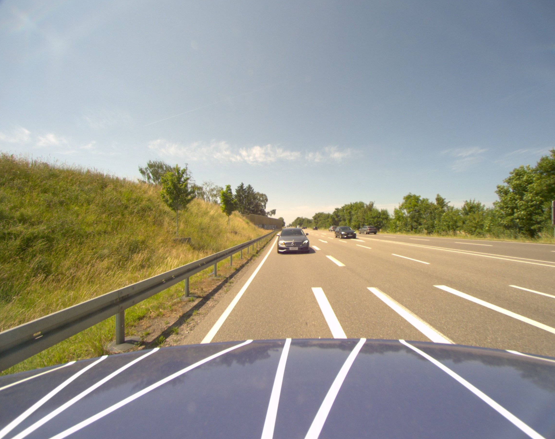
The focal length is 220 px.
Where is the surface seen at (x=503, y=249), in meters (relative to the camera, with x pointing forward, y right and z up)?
(12.07, 13.24, -1.75)

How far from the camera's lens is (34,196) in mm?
11208

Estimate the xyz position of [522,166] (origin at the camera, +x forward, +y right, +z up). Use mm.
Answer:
(20800, 24518, 5298)

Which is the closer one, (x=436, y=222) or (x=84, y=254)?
(x=84, y=254)

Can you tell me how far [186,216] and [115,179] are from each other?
5497 mm

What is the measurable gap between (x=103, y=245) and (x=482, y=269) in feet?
52.1

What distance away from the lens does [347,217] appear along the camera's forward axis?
6731cm

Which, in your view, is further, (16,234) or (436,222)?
(436,222)

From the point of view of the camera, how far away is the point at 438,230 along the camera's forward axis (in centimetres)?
2850

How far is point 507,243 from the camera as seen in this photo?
14.8 m

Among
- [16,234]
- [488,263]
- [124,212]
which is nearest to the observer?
[488,263]

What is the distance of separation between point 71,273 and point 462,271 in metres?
14.3

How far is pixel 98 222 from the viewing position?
12372 millimetres

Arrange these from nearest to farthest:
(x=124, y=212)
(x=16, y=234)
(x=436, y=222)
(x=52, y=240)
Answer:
(x=16, y=234), (x=52, y=240), (x=124, y=212), (x=436, y=222)

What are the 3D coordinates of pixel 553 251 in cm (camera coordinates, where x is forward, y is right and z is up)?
(1067, 1451, -169)

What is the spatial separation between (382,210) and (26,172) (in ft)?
177

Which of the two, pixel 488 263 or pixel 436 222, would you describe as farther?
pixel 436 222

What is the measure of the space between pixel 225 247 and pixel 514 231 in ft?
87.4

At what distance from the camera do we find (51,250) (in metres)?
9.44

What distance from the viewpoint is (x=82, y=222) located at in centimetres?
1166

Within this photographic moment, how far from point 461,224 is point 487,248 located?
16935 mm

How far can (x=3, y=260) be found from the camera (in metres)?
8.10

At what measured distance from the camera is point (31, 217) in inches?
392
